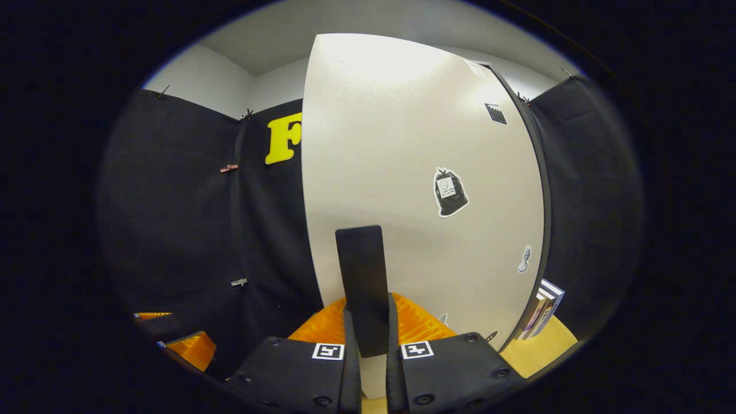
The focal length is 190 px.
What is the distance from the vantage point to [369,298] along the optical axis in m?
0.12

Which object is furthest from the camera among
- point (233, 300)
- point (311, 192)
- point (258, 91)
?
point (258, 91)

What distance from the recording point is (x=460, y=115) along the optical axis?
0.18 metres

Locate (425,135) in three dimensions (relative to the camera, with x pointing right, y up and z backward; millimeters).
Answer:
(59, 84, -171)

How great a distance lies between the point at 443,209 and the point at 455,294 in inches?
4.28

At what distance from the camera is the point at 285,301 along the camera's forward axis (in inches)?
29.88

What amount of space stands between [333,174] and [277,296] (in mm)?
908

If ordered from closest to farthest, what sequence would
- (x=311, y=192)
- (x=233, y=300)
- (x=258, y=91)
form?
(x=311, y=192) → (x=233, y=300) → (x=258, y=91)

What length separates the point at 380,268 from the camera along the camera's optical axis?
126 millimetres

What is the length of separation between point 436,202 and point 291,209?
73.6cm

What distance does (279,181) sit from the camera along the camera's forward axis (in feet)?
2.57

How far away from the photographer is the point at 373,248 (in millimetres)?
127

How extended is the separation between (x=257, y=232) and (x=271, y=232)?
90 mm

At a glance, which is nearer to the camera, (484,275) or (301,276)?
(484,275)

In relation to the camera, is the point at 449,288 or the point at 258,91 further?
the point at 258,91

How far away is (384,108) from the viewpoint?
17.0 centimetres

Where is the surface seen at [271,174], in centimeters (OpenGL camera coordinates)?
(-45.5, 17.8, -78.2)

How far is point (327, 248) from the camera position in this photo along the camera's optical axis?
6.15 inches

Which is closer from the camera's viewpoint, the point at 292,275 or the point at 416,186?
the point at 416,186

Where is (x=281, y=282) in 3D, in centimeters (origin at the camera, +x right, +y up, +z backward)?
(-42.2, -41.7, -76.3)

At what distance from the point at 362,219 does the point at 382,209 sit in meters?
0.02

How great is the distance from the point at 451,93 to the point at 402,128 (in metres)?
0.11

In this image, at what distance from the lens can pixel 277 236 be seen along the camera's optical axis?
0.76 metres
